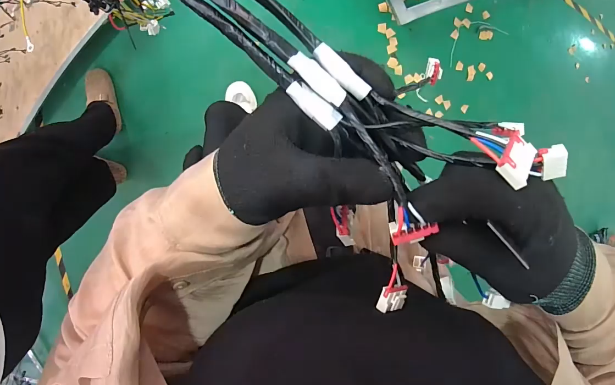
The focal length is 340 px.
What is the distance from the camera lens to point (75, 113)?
0.973 metres

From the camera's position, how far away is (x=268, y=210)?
0.552 feet

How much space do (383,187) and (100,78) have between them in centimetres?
119.2

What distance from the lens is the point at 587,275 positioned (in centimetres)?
13.8

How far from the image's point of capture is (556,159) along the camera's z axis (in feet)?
0.431

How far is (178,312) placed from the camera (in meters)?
0.207

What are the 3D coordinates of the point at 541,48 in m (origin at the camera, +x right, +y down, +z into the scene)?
(1.129, -0.740, 1.267)

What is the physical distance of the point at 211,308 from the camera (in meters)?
0.220

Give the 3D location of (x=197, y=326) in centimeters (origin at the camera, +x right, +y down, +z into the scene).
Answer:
(-7.8, 9.1, 21.3)

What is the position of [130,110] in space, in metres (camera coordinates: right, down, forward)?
(-0.610, -0.284, 1.026)

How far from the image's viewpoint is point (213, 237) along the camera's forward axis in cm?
18.5

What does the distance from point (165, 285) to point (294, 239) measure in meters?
0.125

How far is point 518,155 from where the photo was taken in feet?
0.422

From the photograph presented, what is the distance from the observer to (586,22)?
1.245 m
